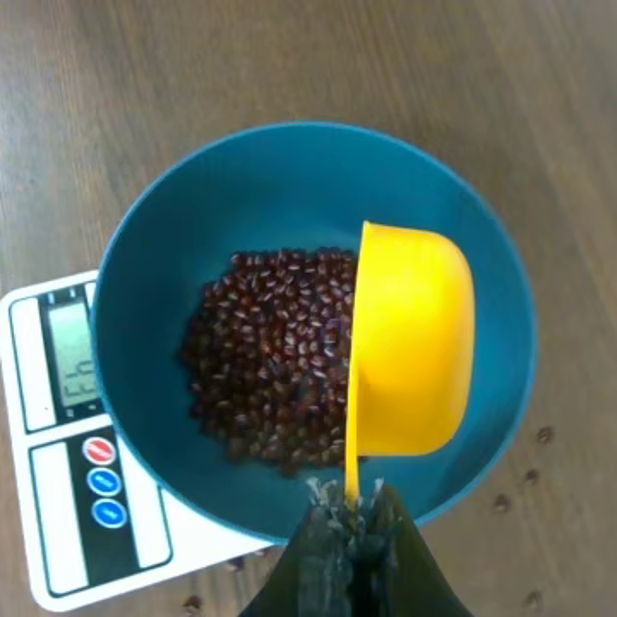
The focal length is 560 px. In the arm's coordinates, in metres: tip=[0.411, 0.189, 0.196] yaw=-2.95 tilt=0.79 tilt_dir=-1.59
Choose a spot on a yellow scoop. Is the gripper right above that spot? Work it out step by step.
Yellow scoop: at (429, 328)
Going straight down, the gripper lands at: (285, 507)
Gap right in the picture: about 0.018 m
Gap up in the picture: about 0.040 m
Picture right, in the arm's axes = (cos(yaw), sin(yaw)) = (cos(-2.95), sin(-2.95)) = (-0.982, -0.190)
Picture up, in the arm's axes = (-sin(yaw), cos(yaw)) = (0.190, -0.982)
Move = gap right * picture right + gap up * picture up = 0.018 * (-0.982, -0.190) + 0.040 * (0.190, -0.982) = (-0.010, -0.043) m
New position = tip + move = (0.411, 0.189) + (-0.010, -0.043) = (0.401, 0.146) m
Length of the move = sqrt((-0.010)^2 + (-0.043)^2) = 0.044 m
Lined up (within 0.02 m)? 0.044 >= 0.02, so no
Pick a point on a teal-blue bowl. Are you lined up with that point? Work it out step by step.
Teal-blue bowl: at (285, 185)
Going straight down, the gripper lands at: (285, 507)
Gap right in the picture: about -0.012 m
Gap up in the picture: about 0.142 m
Picture right, in the arm's axes = (cos(yaw), sin(yaw)) = (cos(-2.95), sin(-2.95)) = (-0.982, -0.190)
Picture up, in the arm's axes = (-sin(yaw), cos(yaw)) = (0.190, -0.982)
Move = gap right * picture right + gap up * picture up = -0.012 * (-0.982, -0.190) + 0.142 * (0.190, -0.982) = (0.039, -0.137) m
New position = tip + move = (0.411, 0.189) + (0.039, -0.137) = (0.450, 0.052) m
Length of the move = sqrt(0.039^2 + (-0.137)^2) = 0.142 m
Lined up (within 0.02 m)? 0.142 >= 0.02, so no
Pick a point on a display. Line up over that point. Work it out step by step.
Display: at (67, 316)
Going straight down, the gripper lands at: (285, 507)
Gap right in the picture: about -0.114 m
Gap up in the picture: about 0.090 m
Picture right, in the arm's axes = (cos(yaw), sin(yaw)) = (cos(-2.95), sin(-2.95)) = (-0.982, -0.190)
Picture up, in the arm's axes = (-sin(yaw), cos(yaw)) = (0.190, -0.982)
Move = gap right * picture right + gap up * picture up = -0.114 * (-0.982, -0.190) + 0.090 * (0.190, -0.982) = (0.129, -0.067) m
New position = tip + move = (0.411, 0.189) + (0.129, -0.067) = (0.540, 0.122) m
Length of the move = sqrt(0.129^2 + (-0.067)^2) = 0.145 m
Lined up before moving (within 0.02 m)? 0.145 >= 0.02, so no
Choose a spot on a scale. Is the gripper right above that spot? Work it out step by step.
Scale: at (117, 537)
Going straight down, the gripper lands at: (285, 507)
Gap right in the picture: about -0.076 m
Gap up in the picture: about -0.013 m
Picture right, in the arm's axes = (cos(yaw), sin(yaw)) = (cos(-2.95), sin(-2.95)) = (-0.982, -0.190)
Picture up, in the arm's axes = (-sin(yaw), cos(yaw)) = (0.190, -0.982)
Move = gap right * picture right + gap up * picture up = -0.076 * (-0.982, -0.190) + (-0.013) * (0.190, -0.982) = (0.072, 0.027) m
New position = tip + move = (0.411, 0.189) + (0.072, 0.027) = (0.483, 0.216) m
Length of the move = sqrt(0.072^2 + 0.027^2) = 0.077 m
Lined up (within 0.02 m)? 0.077 >= 0.02, so no
